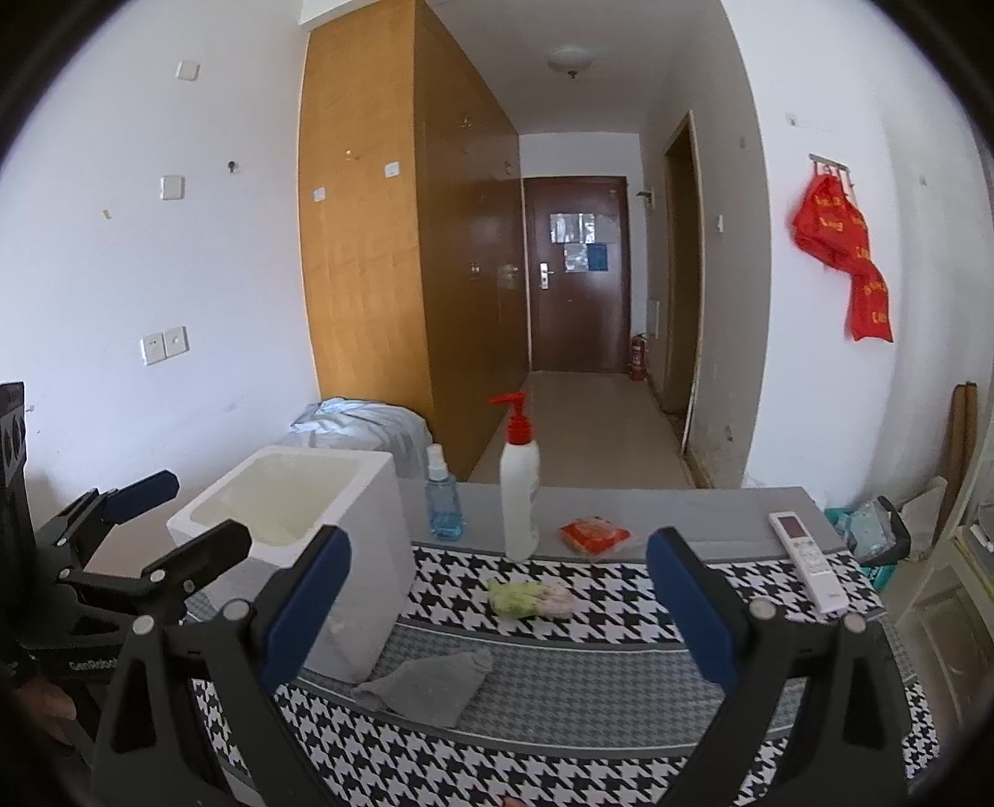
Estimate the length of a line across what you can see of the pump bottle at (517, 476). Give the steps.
True size ≈ 4.2 cm
Opposite edges: (499, 478), (539, 474)
Size in pixels = √((539 − 499)² + (478 − 474)²) = 40 px
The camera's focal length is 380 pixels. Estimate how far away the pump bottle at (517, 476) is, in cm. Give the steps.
Depth = focal length × true size / size in pixels = 380 × 4.2 / 40 = 39.9 cm
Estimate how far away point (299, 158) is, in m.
1.220
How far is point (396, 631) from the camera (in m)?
0.339
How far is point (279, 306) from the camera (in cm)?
133.1
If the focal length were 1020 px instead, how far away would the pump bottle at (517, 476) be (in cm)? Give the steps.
Depth = focal length × true size / size in pixels = 1020 × 4.2 / 40 = 107.1 cm
